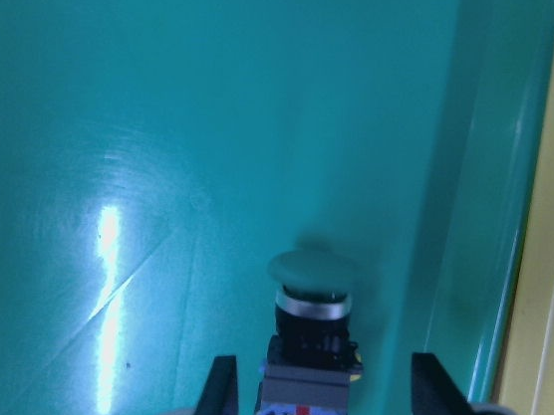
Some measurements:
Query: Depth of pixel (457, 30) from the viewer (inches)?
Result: 7.3 in
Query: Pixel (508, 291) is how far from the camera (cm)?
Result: 16.6 cm
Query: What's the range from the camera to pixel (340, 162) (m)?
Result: 0.193 m
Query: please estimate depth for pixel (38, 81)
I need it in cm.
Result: 20.0 cm
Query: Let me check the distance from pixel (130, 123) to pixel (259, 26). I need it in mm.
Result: 68 mm
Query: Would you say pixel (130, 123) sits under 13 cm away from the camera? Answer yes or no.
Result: no
